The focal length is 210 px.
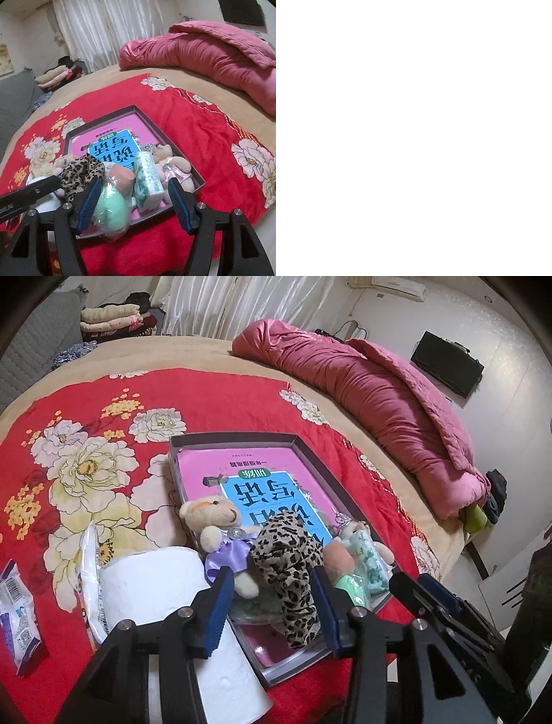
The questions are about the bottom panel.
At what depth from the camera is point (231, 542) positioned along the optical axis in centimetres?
15.4

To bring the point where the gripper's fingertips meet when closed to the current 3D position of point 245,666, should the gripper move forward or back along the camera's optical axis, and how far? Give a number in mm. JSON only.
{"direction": "back", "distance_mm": 26}

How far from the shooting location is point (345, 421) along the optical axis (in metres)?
0.635

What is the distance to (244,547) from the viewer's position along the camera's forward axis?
154mm

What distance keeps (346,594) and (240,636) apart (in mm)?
89

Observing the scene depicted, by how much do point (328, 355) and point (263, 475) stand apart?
30.58 inches

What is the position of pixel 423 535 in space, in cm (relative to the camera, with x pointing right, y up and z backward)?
(31.4, -4.0, -36.6)

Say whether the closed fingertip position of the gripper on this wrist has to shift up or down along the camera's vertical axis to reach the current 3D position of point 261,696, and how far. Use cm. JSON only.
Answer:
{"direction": "down", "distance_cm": 7.4}

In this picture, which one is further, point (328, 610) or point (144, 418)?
point (144, 418)

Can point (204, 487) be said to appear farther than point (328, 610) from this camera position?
Yes

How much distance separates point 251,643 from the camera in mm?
161

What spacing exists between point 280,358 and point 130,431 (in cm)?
80.9

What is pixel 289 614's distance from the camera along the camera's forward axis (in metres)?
0.140

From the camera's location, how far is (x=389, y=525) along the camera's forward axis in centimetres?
33.8

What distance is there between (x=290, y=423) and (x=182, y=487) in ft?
1.082

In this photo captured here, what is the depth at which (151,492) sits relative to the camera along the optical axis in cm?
22.1

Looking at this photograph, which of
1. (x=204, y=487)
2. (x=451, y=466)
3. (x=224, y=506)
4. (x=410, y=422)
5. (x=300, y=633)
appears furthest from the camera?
(x=410, y=422)

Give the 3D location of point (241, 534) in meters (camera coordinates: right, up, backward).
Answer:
(-0.025, -0.013, -0.164)

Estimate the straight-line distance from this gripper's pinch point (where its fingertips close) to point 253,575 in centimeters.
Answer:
2.3

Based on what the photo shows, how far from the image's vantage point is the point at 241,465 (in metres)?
0.299

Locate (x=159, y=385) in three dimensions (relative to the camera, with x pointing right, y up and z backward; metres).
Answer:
(-0.276, 0.315, -0.380)

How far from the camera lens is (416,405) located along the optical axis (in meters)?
0.493

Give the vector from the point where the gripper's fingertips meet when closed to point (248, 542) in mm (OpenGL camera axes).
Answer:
(-19, 16, -29)

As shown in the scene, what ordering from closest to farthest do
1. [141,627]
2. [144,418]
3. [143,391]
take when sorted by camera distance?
[141,627], [144,418], [143,391]

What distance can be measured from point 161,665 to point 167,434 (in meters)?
0.343

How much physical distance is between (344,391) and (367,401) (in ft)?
0.435
